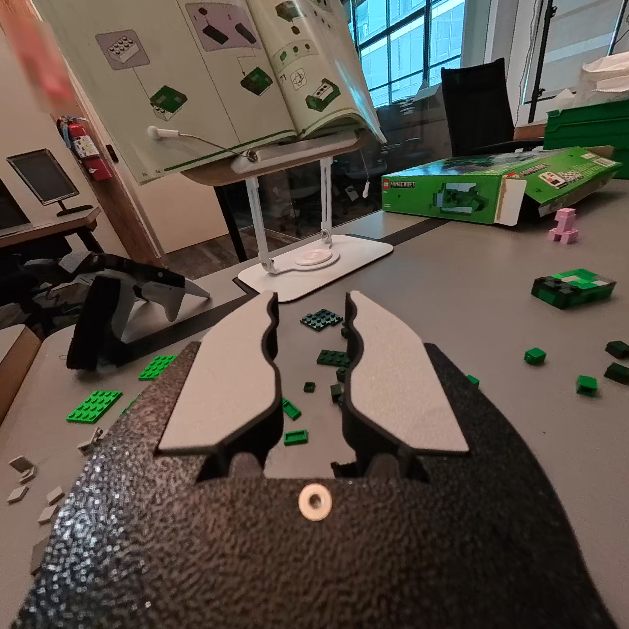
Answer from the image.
> What's the camera's distance to the open instruction booklet @ (198, 77)?
The range from the camera to the open instruction booklet @ (198, 77) is 25.6 centimetres.
> Tell me the distance from the viewpoint to the point at (588, 532).
The z-distance from the camera to the point at (588, 532) is 12.2 centimetres.
> What's the distance from my viewpoint to the point at (489, 69)?
Seen from the camera, the point at (489, 69) lies at a depth of 127.0 centimetres.
